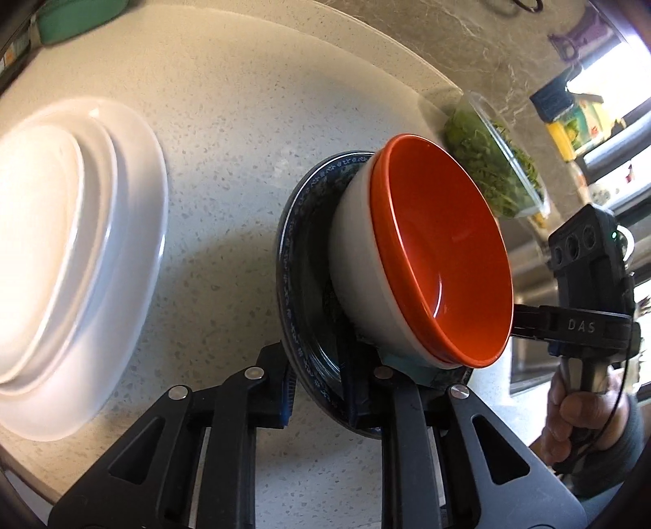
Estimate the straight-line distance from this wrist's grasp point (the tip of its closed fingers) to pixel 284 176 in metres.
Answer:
0.089

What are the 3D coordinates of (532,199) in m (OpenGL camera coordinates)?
(0.262, 0.086, -0.223)

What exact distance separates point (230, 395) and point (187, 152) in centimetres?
11.7

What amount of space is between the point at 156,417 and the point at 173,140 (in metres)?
0.131

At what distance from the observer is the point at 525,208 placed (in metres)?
0.244

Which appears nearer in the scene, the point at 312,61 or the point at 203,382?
the point at 203,382

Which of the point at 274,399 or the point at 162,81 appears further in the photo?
the point at 162,81

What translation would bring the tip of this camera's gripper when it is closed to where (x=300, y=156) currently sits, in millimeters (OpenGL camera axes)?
(-11, 103, -13)

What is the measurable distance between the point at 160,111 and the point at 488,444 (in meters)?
0.214

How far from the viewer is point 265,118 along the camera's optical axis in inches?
5.57

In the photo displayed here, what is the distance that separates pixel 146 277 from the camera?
0.088m

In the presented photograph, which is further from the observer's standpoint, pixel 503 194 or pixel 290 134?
pixel 503 194

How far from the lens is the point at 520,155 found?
0.276m

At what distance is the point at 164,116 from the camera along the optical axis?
110mm

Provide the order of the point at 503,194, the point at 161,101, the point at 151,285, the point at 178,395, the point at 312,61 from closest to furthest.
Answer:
the point at 178,395 → the point at 151,285 → the point at 161,101 → the point at 312,61 → the point at 503,194

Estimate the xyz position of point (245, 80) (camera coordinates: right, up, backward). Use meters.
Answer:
(-0.055, 0.141, -0.146)

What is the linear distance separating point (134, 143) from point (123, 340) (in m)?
0.101

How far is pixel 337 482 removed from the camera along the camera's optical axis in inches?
4.03

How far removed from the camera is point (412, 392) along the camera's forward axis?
6.6cm

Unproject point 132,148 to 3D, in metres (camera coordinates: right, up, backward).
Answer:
(-0.100, 0.064, -0.097)

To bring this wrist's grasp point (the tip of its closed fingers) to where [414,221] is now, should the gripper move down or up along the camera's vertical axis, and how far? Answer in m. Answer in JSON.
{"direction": "up", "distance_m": 0.060}

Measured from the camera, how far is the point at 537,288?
67.2 cm

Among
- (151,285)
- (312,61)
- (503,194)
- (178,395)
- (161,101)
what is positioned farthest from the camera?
(503,194)

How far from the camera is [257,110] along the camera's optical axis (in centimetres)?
14.1

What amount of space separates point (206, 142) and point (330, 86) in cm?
13.9

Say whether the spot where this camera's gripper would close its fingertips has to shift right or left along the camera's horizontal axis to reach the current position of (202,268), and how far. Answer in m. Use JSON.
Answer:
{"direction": "left", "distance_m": 0.050}

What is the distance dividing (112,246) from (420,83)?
1.459 feet
